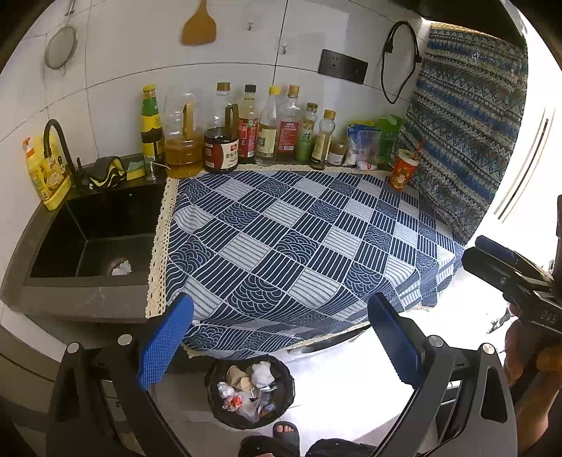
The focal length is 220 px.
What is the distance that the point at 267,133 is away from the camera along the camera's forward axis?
57.2cm

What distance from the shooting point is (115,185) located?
19.69 inches

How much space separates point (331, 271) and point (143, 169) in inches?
23.13

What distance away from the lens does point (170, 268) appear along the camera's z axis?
1.163 feet

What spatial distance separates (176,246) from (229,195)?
0.651ft

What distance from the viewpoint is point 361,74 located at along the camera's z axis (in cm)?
55.2

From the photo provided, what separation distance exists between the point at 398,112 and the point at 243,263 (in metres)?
0.82

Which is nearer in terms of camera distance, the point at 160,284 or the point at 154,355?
the point at 154,355

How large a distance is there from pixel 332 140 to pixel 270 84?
0.29m

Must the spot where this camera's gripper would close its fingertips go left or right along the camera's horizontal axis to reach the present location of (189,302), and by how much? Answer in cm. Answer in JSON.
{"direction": "left", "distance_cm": 5.0}

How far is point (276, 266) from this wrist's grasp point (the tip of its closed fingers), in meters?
0.27

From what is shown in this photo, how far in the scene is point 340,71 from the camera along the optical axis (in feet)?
1.77

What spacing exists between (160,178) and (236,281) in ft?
1.35

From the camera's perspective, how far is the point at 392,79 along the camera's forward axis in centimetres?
57.6

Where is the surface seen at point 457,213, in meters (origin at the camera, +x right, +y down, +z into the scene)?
(0.597, -0.071, 0.556)

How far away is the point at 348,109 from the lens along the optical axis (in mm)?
647

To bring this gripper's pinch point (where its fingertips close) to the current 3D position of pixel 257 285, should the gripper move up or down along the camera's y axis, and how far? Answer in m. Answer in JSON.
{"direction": "down", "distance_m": 0.053}

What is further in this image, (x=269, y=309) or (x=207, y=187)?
(x=207, y=187)

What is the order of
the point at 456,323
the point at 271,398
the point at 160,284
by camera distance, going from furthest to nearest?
the point at 456,323
the point at 271,398
the point at 160,284

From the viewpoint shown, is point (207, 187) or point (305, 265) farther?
point (207, 187)

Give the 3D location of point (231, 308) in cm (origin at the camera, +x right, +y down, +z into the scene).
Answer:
(-8.2, 11.9, 33.0)

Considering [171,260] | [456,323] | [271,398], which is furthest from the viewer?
[456,323]

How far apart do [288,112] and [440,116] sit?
0.54m

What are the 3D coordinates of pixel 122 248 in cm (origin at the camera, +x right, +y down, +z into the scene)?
(-52.9, 4.5, 57.6)

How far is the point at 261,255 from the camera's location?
416mm

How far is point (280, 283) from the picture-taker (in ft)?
1.23

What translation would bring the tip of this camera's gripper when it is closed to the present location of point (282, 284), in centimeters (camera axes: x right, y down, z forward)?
(0.1, 5.2, 24.5)
